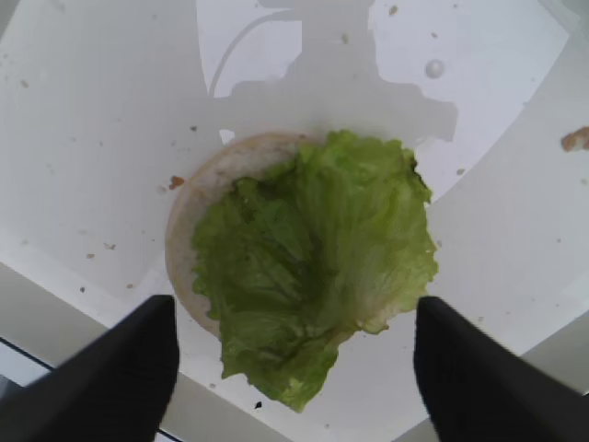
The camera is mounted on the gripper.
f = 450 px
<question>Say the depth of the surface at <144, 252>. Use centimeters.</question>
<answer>Around 18.7 cm.</answer>
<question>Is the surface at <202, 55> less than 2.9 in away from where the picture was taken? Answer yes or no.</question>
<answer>No.</answer>
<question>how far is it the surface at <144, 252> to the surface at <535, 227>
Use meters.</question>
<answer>Around 0.154 m.</answer>
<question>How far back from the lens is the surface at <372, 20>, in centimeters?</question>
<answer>Around 14.3 cm.</answer>
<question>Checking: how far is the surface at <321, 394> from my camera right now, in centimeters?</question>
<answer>Around 21.6 cm.</answer>
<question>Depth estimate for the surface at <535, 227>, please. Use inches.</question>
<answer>Around 6.7 in.</answer>
